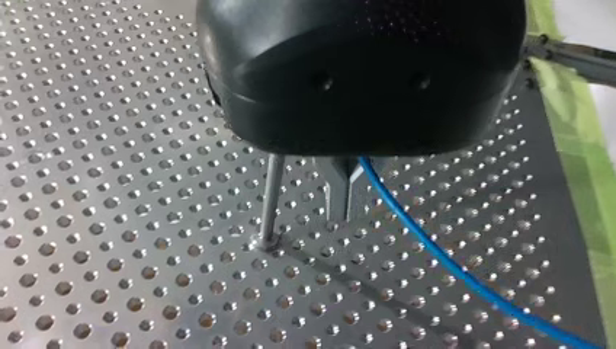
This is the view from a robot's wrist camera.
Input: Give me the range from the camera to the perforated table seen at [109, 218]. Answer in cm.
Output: About 27.4 centimetres.
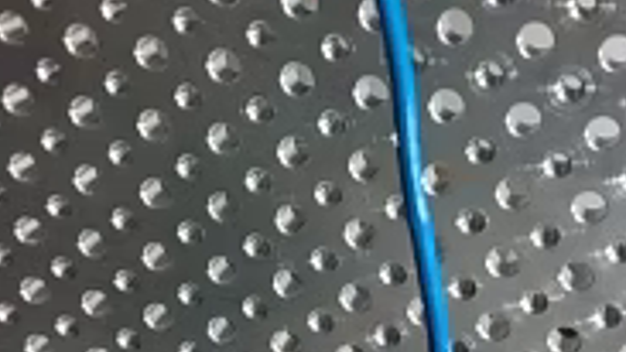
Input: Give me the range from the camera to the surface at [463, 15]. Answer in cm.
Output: About 25.3 centimetres.
